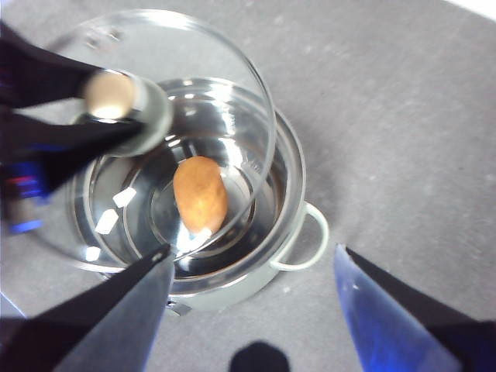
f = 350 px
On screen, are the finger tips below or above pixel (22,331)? Above
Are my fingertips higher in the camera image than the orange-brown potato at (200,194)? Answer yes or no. No
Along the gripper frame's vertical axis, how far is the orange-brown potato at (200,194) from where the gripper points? Down: 6.9 cm
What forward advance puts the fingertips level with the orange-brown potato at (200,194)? Roughly 22.2 cm
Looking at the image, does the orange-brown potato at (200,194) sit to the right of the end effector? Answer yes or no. No
